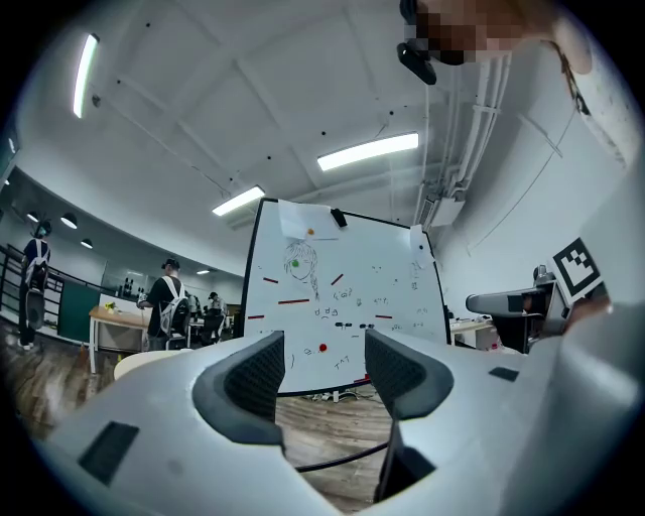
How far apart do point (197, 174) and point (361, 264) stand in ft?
12.17

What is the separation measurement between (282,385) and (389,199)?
11.502ft

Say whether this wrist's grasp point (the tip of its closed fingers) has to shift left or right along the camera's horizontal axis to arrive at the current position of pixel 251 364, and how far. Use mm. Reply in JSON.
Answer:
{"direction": "left", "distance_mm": 43}

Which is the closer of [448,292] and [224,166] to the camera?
[224,166]

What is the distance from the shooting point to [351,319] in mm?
651

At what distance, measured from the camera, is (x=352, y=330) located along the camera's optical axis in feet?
2.08

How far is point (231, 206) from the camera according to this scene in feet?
7.43

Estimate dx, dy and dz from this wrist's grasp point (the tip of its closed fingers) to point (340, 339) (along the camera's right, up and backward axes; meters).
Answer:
(0.055, -0.293, -0.495)

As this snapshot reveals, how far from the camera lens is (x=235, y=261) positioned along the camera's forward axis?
4.16 m

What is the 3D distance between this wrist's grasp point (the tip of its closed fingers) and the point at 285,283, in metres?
0.55

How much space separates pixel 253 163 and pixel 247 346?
3.22m

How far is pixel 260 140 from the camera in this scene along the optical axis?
2.02m

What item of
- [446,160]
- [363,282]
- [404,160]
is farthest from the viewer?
[404,160]

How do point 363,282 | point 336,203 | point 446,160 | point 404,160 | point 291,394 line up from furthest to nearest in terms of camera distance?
1. point 336,203
2. point 404,160
3. point 446,160
4. point 363,282
5. point 291,394

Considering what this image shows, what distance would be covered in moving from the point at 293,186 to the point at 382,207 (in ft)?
6.63

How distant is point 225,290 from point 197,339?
2.15 metres

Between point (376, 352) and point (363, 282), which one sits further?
point (363, 282)

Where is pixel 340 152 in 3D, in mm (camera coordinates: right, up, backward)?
(168, 1205, -1526)

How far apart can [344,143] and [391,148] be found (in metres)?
1.03

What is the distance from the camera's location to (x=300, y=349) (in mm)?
547

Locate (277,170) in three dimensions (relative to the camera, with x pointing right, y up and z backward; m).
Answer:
(-0.906, 1.669, -2.594)

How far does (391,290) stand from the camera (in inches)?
30.35

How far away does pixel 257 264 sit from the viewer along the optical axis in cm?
61.5

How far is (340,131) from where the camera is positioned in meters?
1.93

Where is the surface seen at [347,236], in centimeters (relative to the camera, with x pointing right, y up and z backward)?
(11.7, 11.9, -80.7)

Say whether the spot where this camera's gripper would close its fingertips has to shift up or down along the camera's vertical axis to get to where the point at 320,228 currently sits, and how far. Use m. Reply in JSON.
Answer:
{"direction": "up", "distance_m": 0.209}

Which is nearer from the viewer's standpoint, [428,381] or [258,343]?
[428,381]
